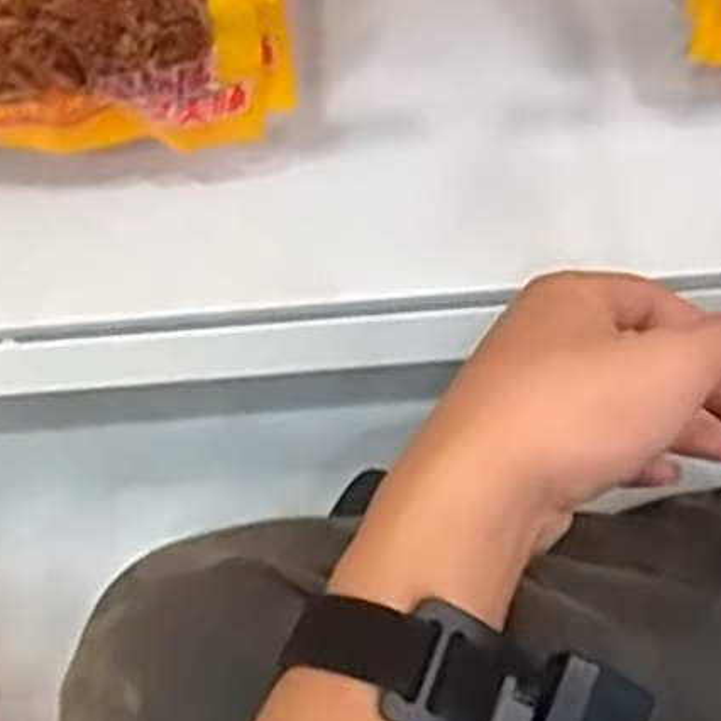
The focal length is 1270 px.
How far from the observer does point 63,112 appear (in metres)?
0.559

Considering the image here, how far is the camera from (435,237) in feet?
2.044

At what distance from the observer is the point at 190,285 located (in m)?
0.614

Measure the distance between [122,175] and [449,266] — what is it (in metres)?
0.174

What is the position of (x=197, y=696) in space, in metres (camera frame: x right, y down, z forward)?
(-0.050, 0.101, 0.389)

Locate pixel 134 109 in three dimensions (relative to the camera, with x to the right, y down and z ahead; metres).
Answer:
(-0.102, -0.113, 0.562)

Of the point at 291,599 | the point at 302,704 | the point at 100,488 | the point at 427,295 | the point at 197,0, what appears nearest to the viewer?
the point at 302,704

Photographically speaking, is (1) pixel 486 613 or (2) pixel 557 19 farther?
(2) pixel 557 19

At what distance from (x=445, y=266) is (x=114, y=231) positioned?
6.53 inches

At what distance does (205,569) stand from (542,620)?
120 millimetres

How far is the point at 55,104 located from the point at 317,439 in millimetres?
242

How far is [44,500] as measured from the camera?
2.244 ft

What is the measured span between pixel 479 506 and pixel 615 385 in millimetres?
55

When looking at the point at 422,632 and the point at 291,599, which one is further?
the point at 291,599

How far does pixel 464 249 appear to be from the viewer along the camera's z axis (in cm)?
61.8

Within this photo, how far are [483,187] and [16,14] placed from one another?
0.802 feet

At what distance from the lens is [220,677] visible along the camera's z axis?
1.277 ft

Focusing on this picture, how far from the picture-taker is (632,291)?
0.457 m

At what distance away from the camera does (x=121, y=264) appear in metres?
0.619

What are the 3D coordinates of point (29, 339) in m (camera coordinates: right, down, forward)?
(-0.159, -0.010, 0.602)

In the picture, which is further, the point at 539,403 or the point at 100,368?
the point at 100,368

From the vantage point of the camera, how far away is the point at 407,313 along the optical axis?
60.8cm

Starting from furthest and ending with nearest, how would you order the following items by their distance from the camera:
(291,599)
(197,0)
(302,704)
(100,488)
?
(100,488) > (197,0) > (291,599) > (302,704)
